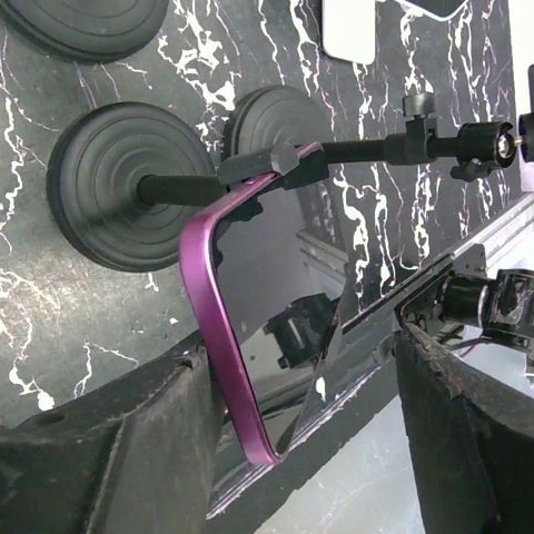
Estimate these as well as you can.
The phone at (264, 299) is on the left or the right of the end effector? left
